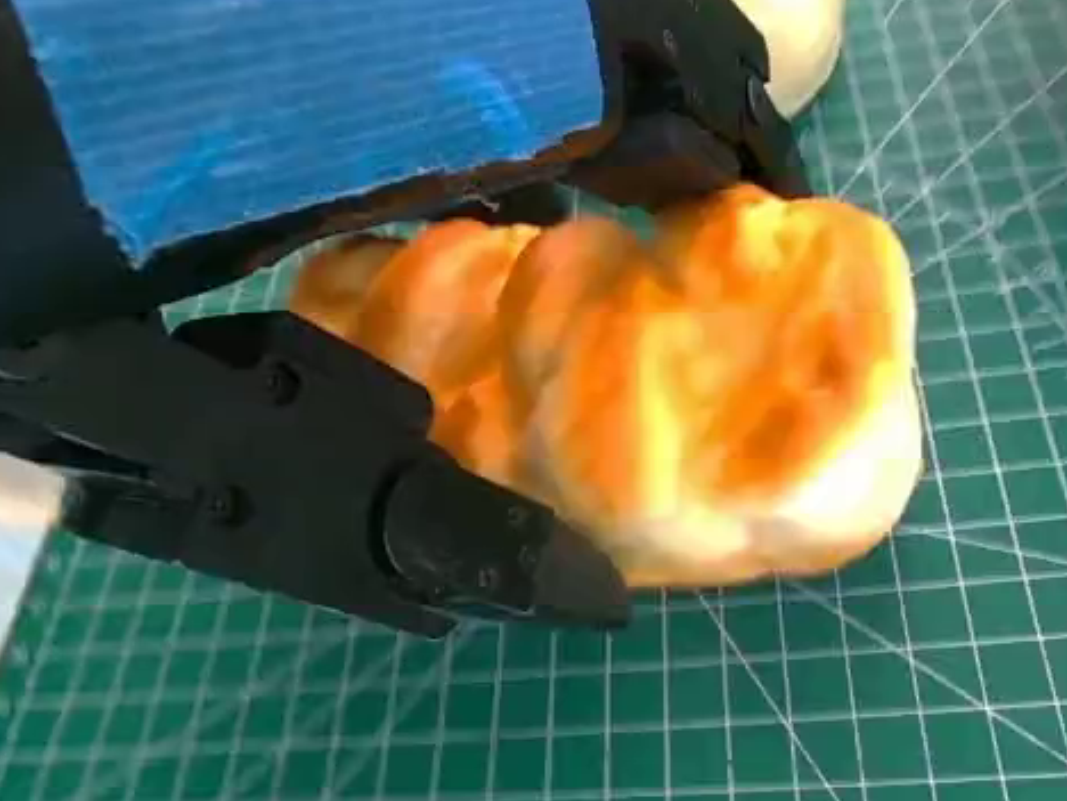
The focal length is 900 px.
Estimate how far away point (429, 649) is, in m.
0.158
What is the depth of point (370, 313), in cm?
12.1
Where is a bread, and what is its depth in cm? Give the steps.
Position in the image: (696, 386)
Edges: (619, 225), (663, 585)
Apparent size = sqrt((663 - 619)**2 + (585 - 225)**2) = 363 px
Real size ~ 4.7 cm
Depth = focal length * real size / apparent size = 900 * 4.7 / 363 = 11.7 cm
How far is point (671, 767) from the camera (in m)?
0.138
